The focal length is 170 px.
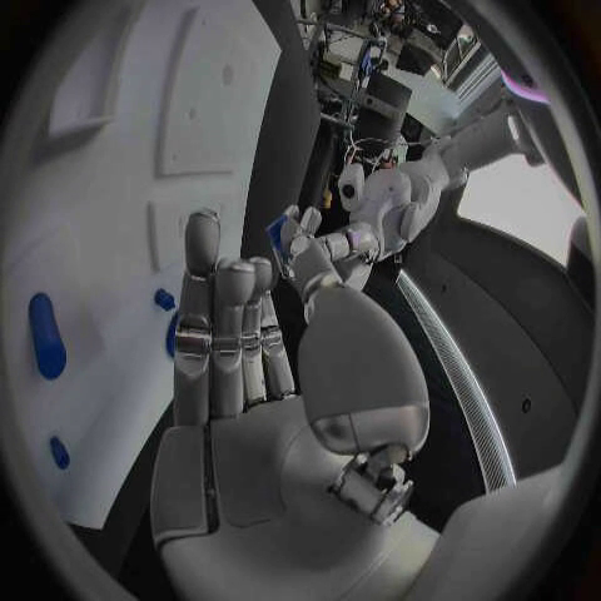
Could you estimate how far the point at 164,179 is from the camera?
95mm

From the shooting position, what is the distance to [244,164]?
0.648 feet

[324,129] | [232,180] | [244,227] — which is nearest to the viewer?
[232,180]

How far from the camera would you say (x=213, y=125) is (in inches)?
4.42

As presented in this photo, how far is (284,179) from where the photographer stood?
1.282 feet

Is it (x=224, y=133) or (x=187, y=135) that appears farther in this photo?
(x=224, y=133)

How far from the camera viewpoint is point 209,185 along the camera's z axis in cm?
14.9

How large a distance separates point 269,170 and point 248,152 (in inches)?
4.04

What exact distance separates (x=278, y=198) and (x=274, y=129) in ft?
0.570

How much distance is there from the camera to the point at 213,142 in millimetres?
123

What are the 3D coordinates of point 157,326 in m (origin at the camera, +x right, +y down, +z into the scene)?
(-0.146, 0.022, 0.141)

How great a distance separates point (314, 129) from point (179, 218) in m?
0.550

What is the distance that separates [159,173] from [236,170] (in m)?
0.115

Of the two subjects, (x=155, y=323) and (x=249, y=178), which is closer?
(x=155, y=323)

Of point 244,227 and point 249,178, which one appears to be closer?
point 249,178

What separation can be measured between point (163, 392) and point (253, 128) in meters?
0.306

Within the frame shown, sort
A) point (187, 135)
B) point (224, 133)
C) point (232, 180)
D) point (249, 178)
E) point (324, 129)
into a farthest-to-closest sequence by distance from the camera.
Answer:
point (324, 129)
point (249, 178)
point (232, 180)
point (224, 133)
point (187, 135)

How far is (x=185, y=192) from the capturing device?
0.121 m

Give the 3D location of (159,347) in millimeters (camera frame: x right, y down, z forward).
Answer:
(-154, 43, 150)

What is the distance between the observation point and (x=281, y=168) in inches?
13.23

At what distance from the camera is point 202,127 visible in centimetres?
10.2

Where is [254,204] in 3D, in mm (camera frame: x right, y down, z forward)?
(-77, -141, 286)
